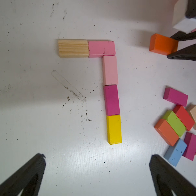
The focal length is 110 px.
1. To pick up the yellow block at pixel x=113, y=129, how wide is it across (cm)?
3.1 cm
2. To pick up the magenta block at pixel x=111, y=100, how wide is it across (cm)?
3.1 cm
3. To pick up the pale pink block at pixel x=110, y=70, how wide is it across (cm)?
3.3 cm
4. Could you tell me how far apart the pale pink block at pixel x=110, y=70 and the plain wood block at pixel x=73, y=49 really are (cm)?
8.7 cm
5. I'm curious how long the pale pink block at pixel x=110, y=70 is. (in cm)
6.1 cm
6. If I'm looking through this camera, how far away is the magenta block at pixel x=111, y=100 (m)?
0.238 m
